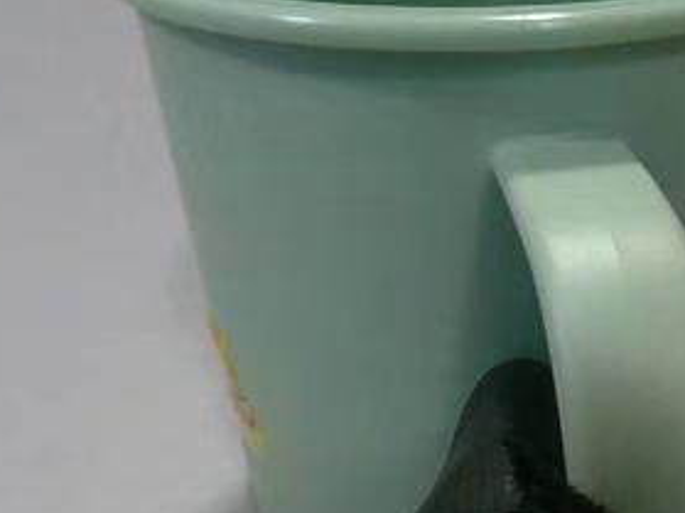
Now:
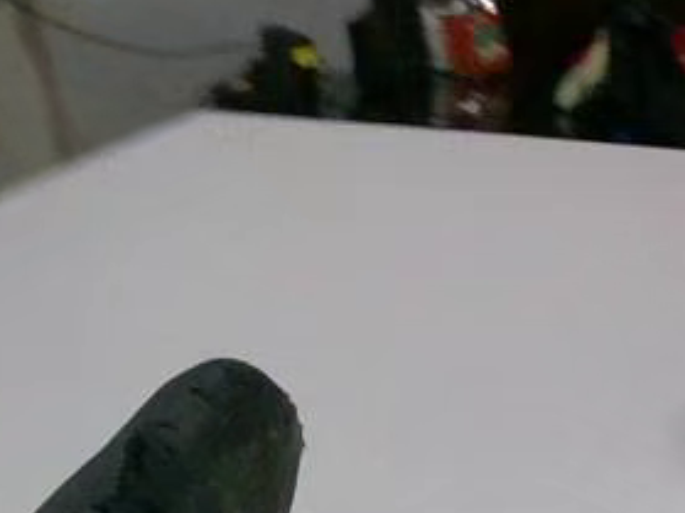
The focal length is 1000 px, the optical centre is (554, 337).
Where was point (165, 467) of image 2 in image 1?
on the gripper
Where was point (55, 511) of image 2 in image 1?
on the gripper
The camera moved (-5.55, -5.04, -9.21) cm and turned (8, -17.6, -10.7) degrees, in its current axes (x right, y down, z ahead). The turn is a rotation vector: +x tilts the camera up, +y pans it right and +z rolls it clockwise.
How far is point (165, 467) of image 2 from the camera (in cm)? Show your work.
Same point in image 1: it moves with the camera, so can't triangulate
Depth ≈ 7.6 cm
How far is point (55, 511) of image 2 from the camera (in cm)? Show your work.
Same point in image 1: it moves with the camera, so can't triangulate
Depth ≈ 6.9 cm
